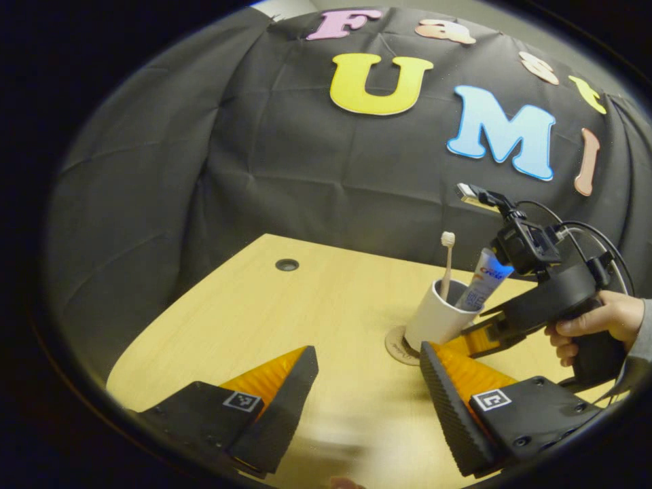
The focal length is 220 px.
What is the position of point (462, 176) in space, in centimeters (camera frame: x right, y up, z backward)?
(44.1, 26.7, -58.8)

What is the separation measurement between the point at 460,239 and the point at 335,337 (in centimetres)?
58.4

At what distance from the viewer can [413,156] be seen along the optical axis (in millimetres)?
615

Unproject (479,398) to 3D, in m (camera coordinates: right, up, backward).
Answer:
(0.062, -0.077, -0.052)

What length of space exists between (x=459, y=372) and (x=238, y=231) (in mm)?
926

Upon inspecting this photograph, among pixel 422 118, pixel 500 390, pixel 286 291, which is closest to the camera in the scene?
pixel 500 390

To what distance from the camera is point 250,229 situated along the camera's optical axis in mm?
862

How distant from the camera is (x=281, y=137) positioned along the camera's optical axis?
697 millimetres

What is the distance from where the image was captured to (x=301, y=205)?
2.525ft

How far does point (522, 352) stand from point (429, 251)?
50.9 centimetres

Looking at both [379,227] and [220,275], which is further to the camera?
[379,227]

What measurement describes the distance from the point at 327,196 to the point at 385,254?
30.8 centimetres

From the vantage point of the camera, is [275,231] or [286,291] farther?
[275,231]

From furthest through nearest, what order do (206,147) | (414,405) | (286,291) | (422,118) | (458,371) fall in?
(206,147)
(422,118)
(286,291)
(414,405)
(458,371)

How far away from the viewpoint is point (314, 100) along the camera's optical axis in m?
0.621

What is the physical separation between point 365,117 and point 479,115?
1.326ft

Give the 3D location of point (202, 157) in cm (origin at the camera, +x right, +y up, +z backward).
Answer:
(-55.3, 41.8, -76.4)

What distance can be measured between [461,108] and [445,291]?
2.334 feet

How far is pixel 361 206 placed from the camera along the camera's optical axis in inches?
28.30

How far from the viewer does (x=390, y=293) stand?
18.99 inches

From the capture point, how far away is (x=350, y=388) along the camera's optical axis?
0.786 feet

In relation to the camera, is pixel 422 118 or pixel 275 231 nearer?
pixel 422 118

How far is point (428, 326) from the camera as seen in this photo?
0.869ft
